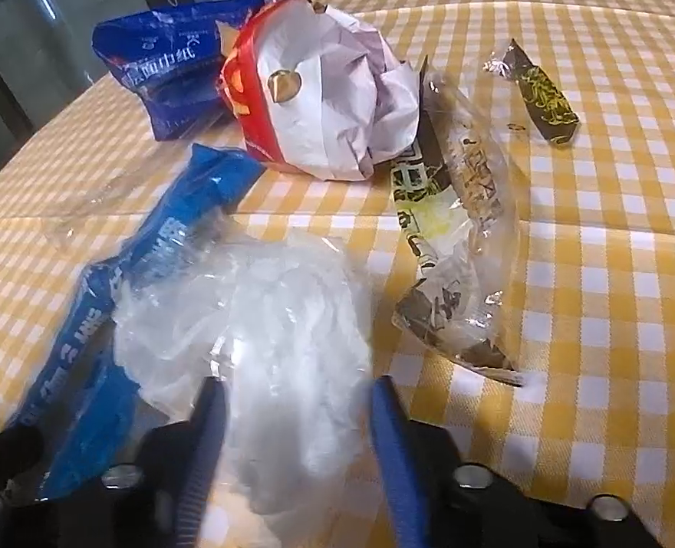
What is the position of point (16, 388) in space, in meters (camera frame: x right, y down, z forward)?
(-0.160, 0.058, 0.193)

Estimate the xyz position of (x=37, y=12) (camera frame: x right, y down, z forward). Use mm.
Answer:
(-1227, -1111, 1459)

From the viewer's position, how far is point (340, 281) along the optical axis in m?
0.13

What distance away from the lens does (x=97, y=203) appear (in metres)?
0.29

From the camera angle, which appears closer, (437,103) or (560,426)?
(560,426)

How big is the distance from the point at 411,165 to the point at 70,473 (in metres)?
0.19

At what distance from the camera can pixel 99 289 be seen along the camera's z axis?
0.18 m

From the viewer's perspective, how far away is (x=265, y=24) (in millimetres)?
184

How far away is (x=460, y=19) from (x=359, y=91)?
21.0 centimetres

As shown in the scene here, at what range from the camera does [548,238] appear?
17.4 cm

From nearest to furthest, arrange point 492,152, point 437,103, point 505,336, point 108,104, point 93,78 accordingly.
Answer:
point 505,336
point 492,152
point 437,103
point 108,104
point 93,78

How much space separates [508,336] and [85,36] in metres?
2.11

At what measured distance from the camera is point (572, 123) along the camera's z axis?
0.696 feet

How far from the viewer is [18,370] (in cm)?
20.1

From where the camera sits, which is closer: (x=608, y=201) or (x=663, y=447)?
(x=663, y=447)

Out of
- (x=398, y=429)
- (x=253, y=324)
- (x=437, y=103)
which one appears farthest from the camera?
(x=437, y=103)

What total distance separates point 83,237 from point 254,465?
0.727 feet

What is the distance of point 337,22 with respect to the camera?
8.09 inches

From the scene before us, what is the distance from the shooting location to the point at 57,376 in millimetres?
165

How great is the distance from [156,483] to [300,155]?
0.16m

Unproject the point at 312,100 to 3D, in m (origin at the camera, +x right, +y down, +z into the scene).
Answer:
(-0.009, -0.072, 0.185)

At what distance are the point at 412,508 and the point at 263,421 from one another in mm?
46
